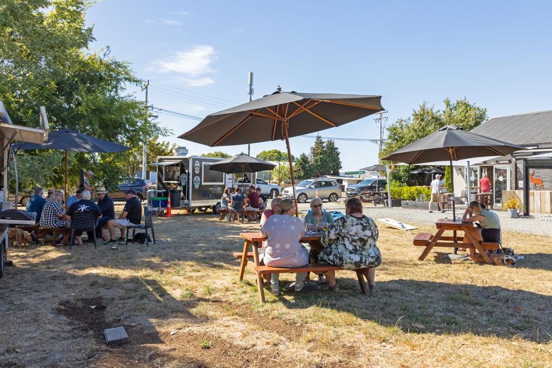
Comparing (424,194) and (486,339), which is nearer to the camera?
(486,339)

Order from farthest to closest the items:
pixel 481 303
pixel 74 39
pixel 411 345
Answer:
pixel 74 39
pixel 481 303
pixel 411 345

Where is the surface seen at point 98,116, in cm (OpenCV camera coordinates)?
(-630, -240, 1487)

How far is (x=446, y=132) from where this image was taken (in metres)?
7.39

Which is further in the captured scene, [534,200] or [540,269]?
[534,200]

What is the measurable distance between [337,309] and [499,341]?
1.55 m

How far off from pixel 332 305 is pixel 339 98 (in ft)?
7.88

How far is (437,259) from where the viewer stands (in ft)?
24.0

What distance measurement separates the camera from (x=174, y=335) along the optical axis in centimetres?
378

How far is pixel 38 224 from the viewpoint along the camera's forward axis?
8607mm

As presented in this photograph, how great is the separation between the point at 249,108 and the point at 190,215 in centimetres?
1159

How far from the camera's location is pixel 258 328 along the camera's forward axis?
3960 mm

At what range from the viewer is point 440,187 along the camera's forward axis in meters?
17.7

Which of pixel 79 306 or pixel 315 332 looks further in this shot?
pixel 79 306

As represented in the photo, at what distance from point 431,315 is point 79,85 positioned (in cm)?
1502

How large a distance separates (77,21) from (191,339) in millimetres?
16447

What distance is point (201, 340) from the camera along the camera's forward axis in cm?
367

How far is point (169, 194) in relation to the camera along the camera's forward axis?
1581 cm

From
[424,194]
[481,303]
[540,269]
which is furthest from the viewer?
[424,194]

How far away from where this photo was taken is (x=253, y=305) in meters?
4.66

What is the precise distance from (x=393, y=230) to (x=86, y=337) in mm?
9418

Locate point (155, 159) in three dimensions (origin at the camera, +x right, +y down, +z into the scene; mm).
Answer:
(-10859, -2215, 37475)

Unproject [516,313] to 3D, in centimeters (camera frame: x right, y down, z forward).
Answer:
(252, 136, 430)
